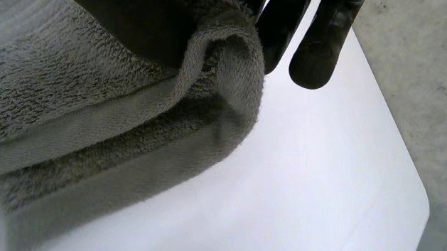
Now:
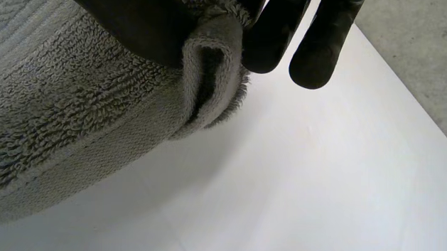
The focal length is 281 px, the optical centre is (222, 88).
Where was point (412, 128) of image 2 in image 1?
[388, 159]
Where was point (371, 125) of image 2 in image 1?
[352, 149]
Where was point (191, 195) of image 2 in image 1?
[209, 168]
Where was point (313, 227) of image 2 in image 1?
[284, 211]
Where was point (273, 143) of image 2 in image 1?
[271, 146]
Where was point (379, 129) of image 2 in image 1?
[358, 154]
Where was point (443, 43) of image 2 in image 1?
[435, 95]
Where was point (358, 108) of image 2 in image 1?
[345, 133]
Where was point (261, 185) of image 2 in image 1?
[255, 173]
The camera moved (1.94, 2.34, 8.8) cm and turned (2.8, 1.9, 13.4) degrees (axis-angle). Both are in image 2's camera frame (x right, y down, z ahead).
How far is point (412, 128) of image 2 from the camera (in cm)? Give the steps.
Match in image 1: (388, 159)
Lens distortion: small
Corrected for the turn = (388, 159) rotated by (-2.8, -1.9, -13.4) degrees = (391, 133)
Disparity in x = 391 - 412 = -21 px
Pixels from centre = 391 - 222 = 169 px
Depth = (focal length × move right - pixels from centre × move ahead) / disparity = (281 × 1.94 - 169 × 8.8) / (-21) = (545.14 - 1487.2) / (-21) = -942.06 / (-21) = 44.9 cm
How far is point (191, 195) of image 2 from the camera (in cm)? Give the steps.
Match in image 1: (209, 168)
Lens distortion: small
Corrected for the turn = (209, 168) rotated by (-2.8, -1.9, -13.4) degrees = (220, 185)
Disparity in x = 220 - 191 = 29 px
Pixels from centre = 220 - 222 = -2 px
Depth = (focal length × move right - pixels from centre × move ahead) / disparity = (281 × 1.94 - (-2) × 8.8) / 29 = (545.14 - (-17.6)) / 29 = 562.74 / 29 = 19.4 cm
